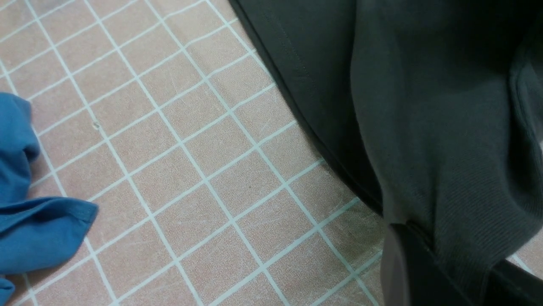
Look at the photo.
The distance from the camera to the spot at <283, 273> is 26.8 cm.
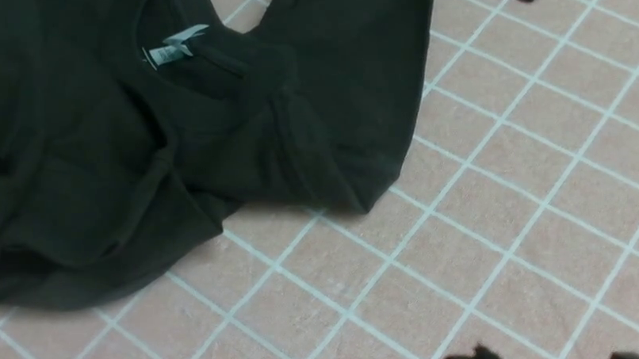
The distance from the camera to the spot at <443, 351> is 36.1 cm.
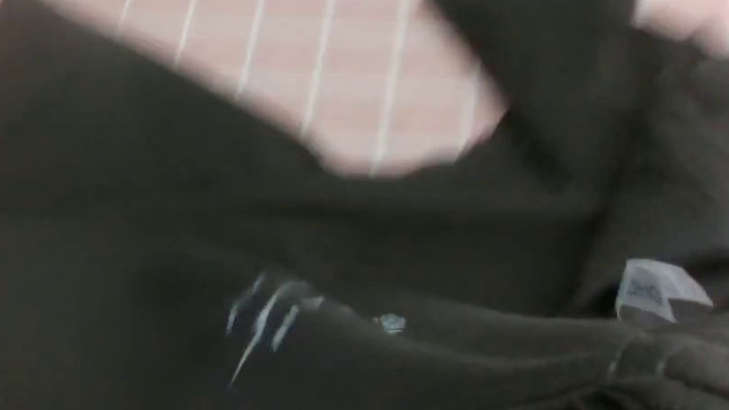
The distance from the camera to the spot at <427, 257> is 43.0 cm.
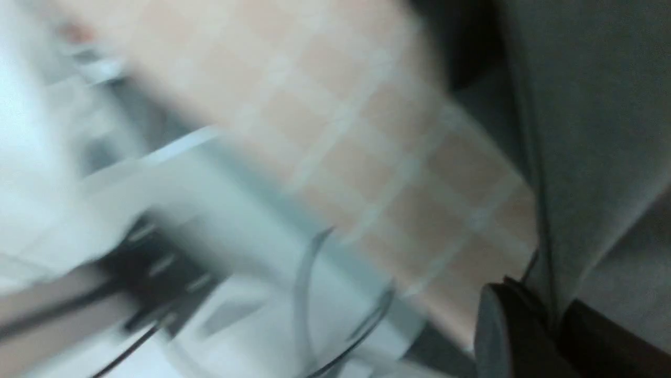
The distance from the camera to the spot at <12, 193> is 34.1 cm.
